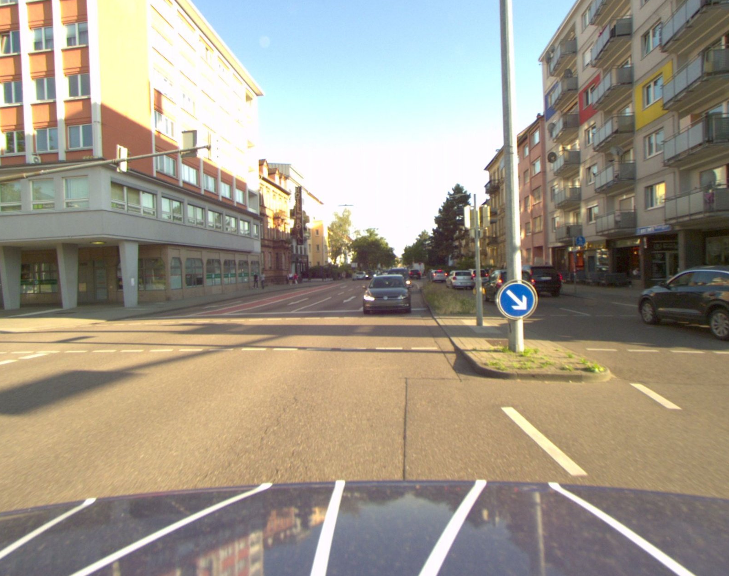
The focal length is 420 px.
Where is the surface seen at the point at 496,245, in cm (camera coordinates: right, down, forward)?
(1868, -625, 6116)

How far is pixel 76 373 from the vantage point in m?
7.40

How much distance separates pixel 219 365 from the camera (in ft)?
25.4

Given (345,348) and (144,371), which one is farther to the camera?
(345,348)

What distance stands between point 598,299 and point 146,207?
2646 centimetres

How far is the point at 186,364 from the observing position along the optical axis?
7.95 metres

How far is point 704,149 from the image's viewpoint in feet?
58.6

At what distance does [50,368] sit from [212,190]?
30.0 m

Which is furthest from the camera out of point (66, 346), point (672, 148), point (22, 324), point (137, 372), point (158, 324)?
point (672, 148)

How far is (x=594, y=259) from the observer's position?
32190mm

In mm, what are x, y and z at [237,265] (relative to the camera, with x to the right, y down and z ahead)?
(-12700, -2288, 40150)

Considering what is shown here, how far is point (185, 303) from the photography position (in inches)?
1059

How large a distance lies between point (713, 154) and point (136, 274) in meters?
29.7

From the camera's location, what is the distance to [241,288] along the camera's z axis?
40913 mm

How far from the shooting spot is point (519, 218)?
50.3 meters

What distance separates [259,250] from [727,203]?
39180mm

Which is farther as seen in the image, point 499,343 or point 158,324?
point 158,324

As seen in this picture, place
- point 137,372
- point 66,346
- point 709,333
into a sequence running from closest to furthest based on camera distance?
point 137,372, point 709,333, point 66,346

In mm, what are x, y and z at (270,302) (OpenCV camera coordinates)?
(-6179, 903, 26310)

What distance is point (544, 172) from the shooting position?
131 feet

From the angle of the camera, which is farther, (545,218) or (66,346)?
(545,218)

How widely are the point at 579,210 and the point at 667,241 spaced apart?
33.2ft

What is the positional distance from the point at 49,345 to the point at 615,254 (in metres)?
30.9
